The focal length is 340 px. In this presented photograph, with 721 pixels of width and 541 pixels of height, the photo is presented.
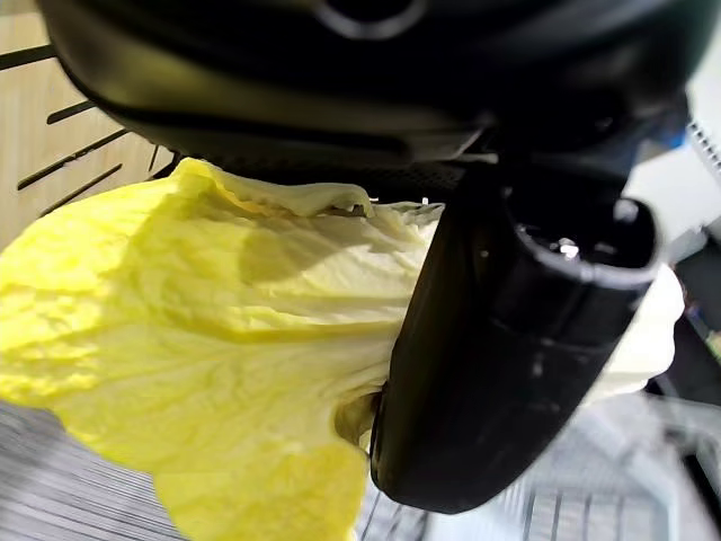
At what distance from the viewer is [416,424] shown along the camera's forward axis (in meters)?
0.061

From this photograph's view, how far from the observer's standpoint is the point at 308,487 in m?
0.097

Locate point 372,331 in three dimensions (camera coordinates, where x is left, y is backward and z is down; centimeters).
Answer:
(0.1, -8.5, 1.2)

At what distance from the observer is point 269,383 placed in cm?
8.7

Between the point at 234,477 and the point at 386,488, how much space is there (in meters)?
0.051

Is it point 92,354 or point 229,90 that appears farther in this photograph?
point 92,354

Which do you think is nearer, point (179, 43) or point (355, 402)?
point (179, 43)

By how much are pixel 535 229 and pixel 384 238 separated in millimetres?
48

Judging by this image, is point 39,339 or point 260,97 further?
point 39,339

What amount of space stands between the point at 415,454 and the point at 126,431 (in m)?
0.080

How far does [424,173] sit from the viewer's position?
2.92 inches

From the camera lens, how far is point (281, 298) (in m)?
0.087

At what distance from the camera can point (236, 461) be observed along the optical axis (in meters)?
0.094

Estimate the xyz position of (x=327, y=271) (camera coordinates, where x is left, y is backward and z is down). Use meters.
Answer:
(0.013, -0.088, -0.003)

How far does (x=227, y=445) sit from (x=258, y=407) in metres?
0.016

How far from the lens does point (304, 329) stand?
0.086 m

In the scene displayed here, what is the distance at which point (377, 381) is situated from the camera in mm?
83
